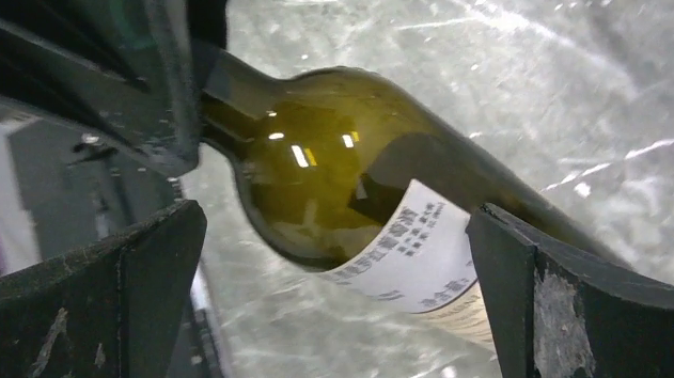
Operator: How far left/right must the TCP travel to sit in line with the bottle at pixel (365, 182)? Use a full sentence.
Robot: Laterally, the bottle lies away from the gripper tips by 9 millimeters right.
